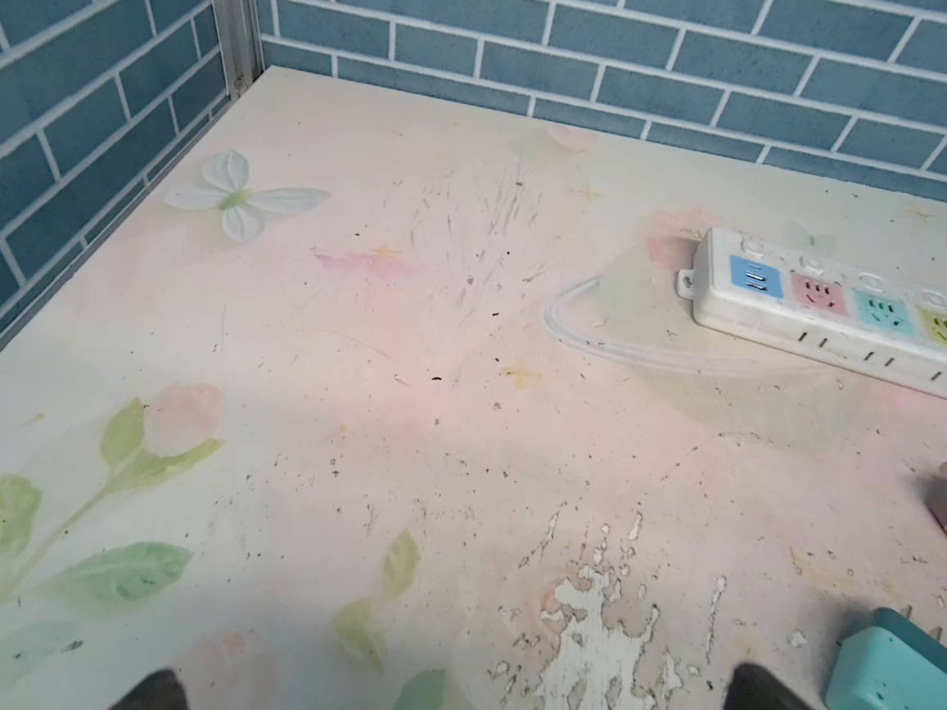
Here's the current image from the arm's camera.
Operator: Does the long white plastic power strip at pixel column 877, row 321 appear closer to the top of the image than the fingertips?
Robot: yes
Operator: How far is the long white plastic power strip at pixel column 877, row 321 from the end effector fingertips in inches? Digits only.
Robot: 15.1
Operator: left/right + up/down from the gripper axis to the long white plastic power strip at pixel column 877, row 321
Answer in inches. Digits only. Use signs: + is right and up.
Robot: 10.8, -2.0
